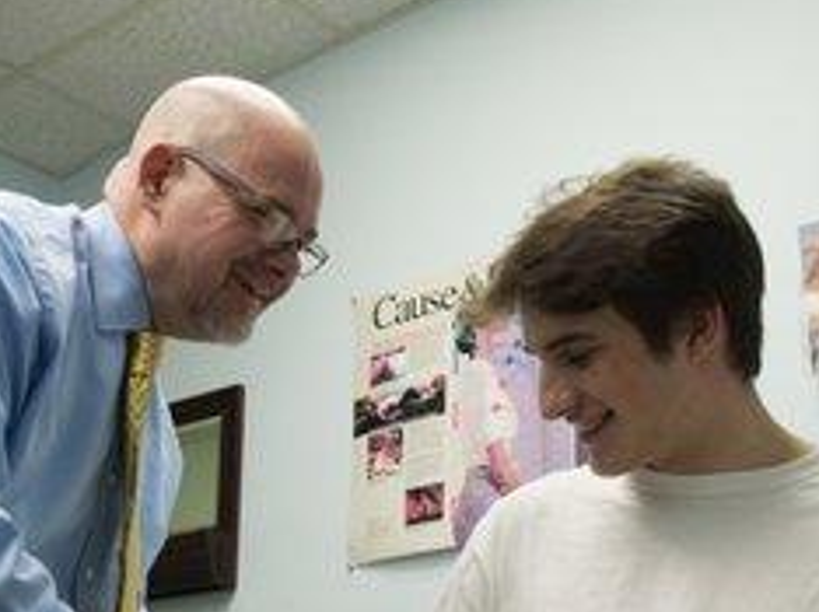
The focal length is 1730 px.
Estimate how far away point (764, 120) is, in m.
2.25
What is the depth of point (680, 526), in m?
1.42
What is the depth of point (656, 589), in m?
1.39
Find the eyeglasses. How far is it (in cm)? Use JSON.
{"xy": [264, 215], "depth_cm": 160.0}
